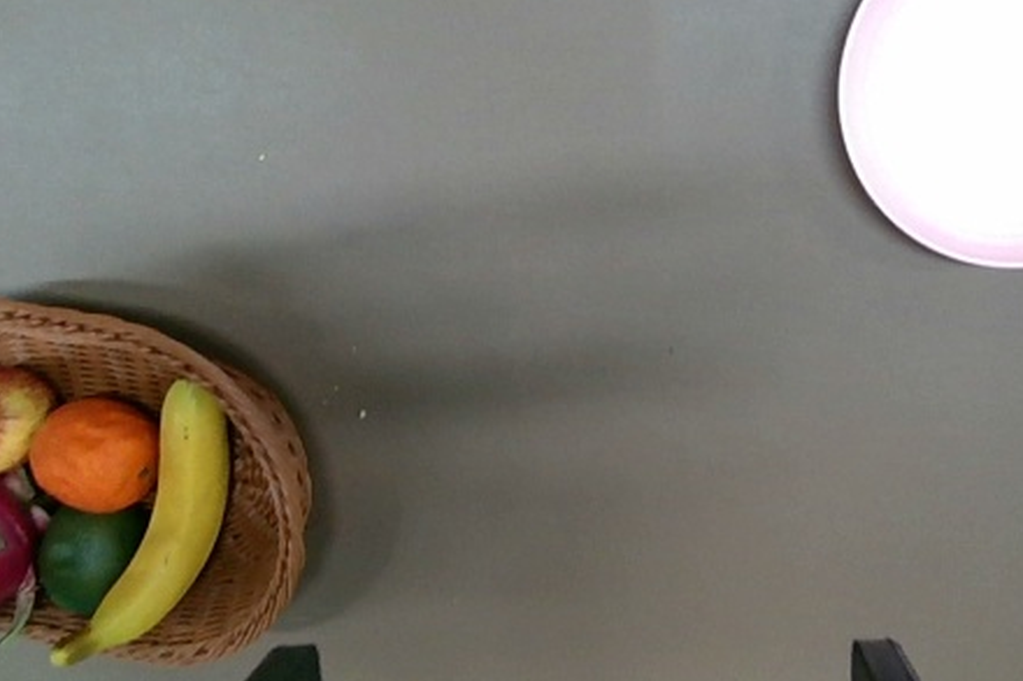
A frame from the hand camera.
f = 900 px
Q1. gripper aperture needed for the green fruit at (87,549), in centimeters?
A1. Approximately 5.7 centimeters

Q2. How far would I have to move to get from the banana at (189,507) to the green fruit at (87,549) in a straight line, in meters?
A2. Approximately 0.073 meters

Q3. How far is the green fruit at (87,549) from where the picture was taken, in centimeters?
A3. Approximately 58.3 centimeters

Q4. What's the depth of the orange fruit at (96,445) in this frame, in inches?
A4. Approximately 22.0 inches

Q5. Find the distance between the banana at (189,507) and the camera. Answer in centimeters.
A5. Approximately 58.4 centimeters

